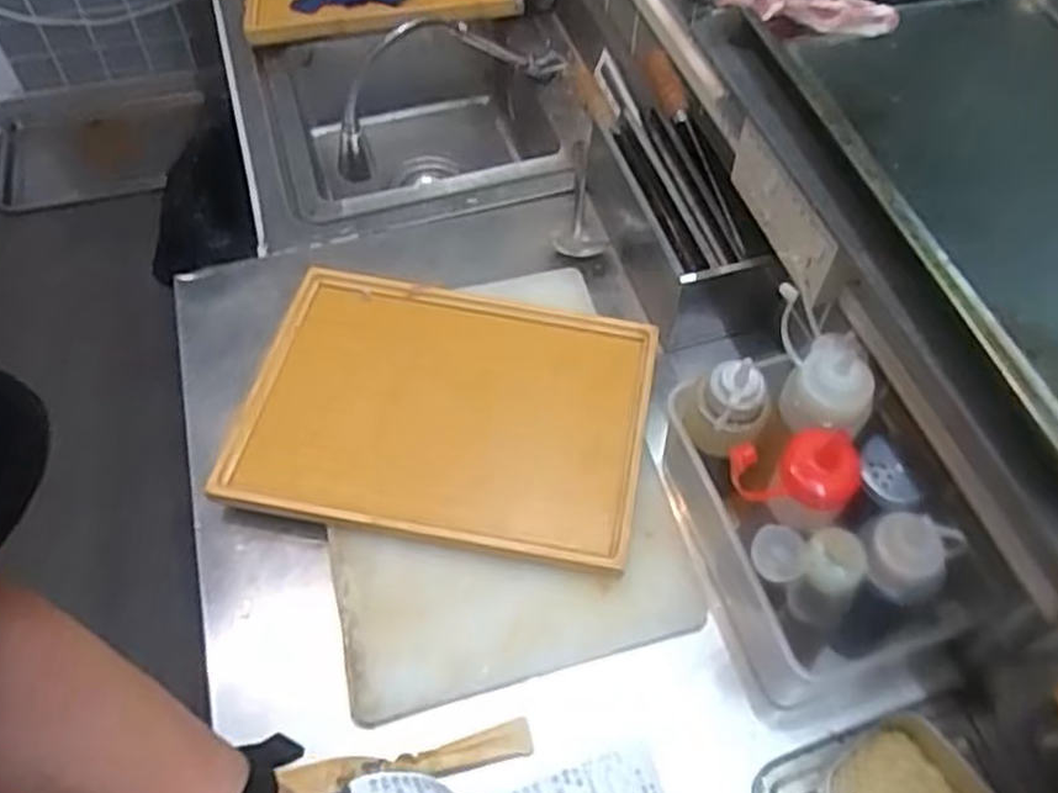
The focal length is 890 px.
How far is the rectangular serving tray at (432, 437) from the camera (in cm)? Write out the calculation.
Edge pixels: (239, 407), (639, 476)
True span: about 40.1 cm
Apparent span = sqrt((639 - 239)^2 + (476 - 407)^2) = 406 px
Distance = focal length * true span / apparent span = 890 * 40.1 / 406 = 87.9 cm
